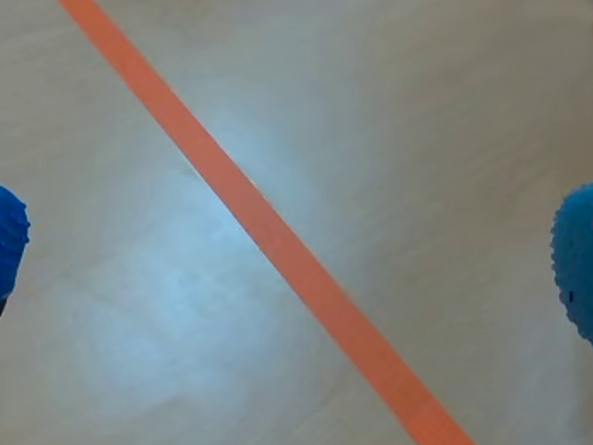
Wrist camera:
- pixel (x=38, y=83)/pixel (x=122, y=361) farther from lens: pixel (x=38, y=83)
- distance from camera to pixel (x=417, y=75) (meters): 0.394
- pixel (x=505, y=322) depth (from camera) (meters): 0.317
